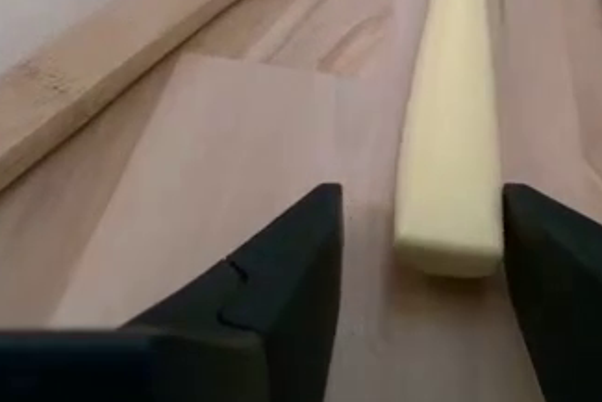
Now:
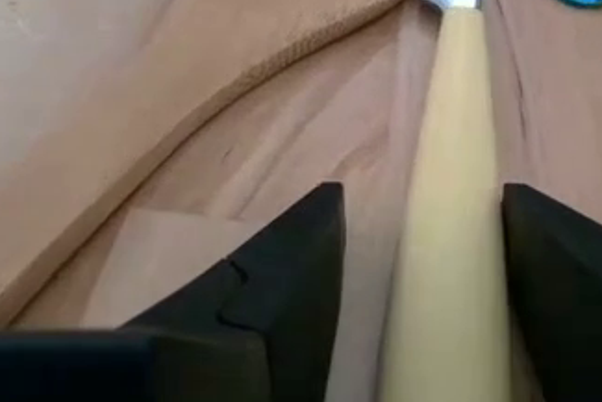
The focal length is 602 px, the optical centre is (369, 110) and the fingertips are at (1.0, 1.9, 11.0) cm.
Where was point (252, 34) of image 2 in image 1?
out of view
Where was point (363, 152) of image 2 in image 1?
[372, 22]
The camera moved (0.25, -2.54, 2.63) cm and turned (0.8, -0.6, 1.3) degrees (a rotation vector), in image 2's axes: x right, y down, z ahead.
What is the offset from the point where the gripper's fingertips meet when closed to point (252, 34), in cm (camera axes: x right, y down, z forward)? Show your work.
In image 1: out of view, so can't triangulate
Estimated depth ~ 12.7 cm
Right of the camera = (x - centre x) * depth / focal length = (252 - 369) * 12.7 / 602 = -2.5 cm
Down from the camera = (y - centre y) * depth / focal length = (34 - 110) * 12.7 / 602 = -1.6 cm
Offset = (right, down, depth) - fingertips = (-2.5, -1.6, 12.7) - (1.0, 1.9, 11.0) = (-3.5, -3.5, 1.7) cm
Between the fingers? no
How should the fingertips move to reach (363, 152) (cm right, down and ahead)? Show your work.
In image 1: (372, 22)
Lens distortion: small
Without the rotation = (372, 22) rotated by (-0.8, 0.6, -1.3) degrees = (376, 30)
Disparity in y = 30 - 152 = -122 px
Pixels from centre = 30 - 110 = -80 px
Depth = (focal length * move down - pixels from centre * move ahead) / disparity = (602 * (-2.54) - (-80) * 2.63) / (-122) = (-1529.08 - (-210.4)) / (-122) = -1318.68 / (-122) = 10.8 cm
Right of the camera = (x - centre x) * depth / focal length = (363 - 369) * 10.8 / 602 = -0.1 cm
Down from the camera = (y - centre y) * depth / focal length = (152 - 110) * 10.8 / 602 = 0.8 cm
Offset = (right, down, depth) - fingertips = (-0.1, 0.8, 10.8) - (1.0, 1.9, 11.0) = (-1.1, -1.1, -0.2) cm
Between the fingers? maybe
